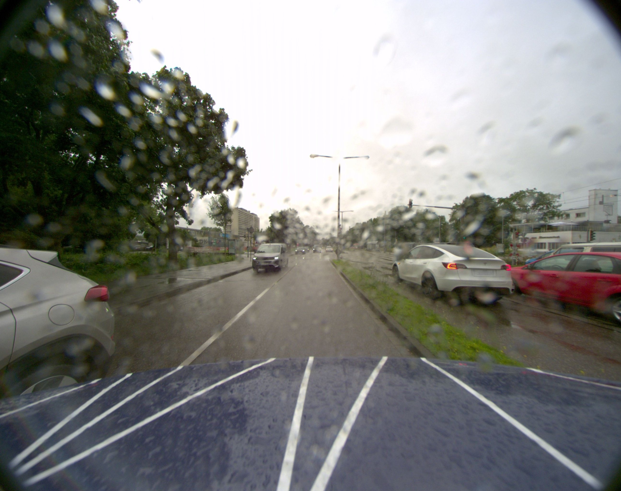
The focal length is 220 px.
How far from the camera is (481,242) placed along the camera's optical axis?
65.4 m

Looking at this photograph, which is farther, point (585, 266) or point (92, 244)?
point (92, 244)

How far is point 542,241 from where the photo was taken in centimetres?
5152

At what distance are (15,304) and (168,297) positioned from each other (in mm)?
6142

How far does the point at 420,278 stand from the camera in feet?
22.9

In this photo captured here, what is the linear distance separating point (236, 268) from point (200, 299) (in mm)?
8602

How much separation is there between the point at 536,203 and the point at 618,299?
3313 inches

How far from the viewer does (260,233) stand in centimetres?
6095

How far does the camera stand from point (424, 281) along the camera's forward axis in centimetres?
662

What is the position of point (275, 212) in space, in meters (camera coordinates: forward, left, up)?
(56.47, 9.26, 9.10)

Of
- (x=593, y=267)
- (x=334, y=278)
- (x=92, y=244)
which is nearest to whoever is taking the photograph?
(x=593, y=267)

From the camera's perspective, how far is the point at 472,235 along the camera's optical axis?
66.5 m

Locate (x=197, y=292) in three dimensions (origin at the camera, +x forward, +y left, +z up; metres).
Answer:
(8.36, 4.38, -1.72)

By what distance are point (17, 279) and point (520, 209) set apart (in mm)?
94187

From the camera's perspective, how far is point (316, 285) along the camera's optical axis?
915 cm

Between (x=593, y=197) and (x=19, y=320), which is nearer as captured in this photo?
(x=19, y=320)

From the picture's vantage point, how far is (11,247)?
21779 mm

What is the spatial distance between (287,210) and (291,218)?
4.05 m

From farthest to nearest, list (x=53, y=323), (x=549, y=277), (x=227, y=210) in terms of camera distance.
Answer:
(x=227, y=210)
(x=549, y=277)
(x=53, y=323)

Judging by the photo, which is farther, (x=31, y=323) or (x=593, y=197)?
(x=593, y=197)

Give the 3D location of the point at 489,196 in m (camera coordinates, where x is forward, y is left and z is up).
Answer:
(68.43, -55.73, 15.93)

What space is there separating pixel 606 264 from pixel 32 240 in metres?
37.0

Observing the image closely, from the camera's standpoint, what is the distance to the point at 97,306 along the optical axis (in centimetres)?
211
